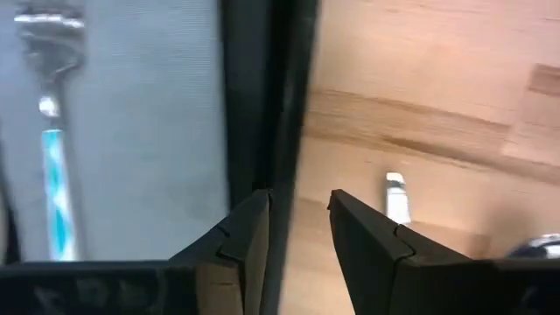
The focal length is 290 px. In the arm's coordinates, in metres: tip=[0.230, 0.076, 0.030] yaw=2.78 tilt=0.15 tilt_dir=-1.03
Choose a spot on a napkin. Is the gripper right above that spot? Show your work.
Napkin: pixel (150, 114)
Going straight down, the gripper lands at: (308, 172)
Error right in the picture ≈ -0.079 m
Error up in the picture ≈ 0.029 m
Picture right, in the arm's axes = (cos(yaw), sin(yaw)) = (cos(2.78), sin(2.78)) = (-0.935, 0.354)
Picture up, in the arm's axes = (-sin(yaw), cos(yaw)) = (-0.354, -0.935)
Move = error right × picture right + error up × picture up = -0.079 × (-0.935, 0.354) + 0.029 × (-0.354, -0.935) = (0.064, -0.055) m
Goal = tip + move = (0.230, 0.076) + (0.064, -0.055) = (0.294, 0.021) m
Length of the move = √(0.064² + (-0.055)²) = 0.084 m
Lined up (within 0.02 m)? 0.084 ≥ 0.02, so no
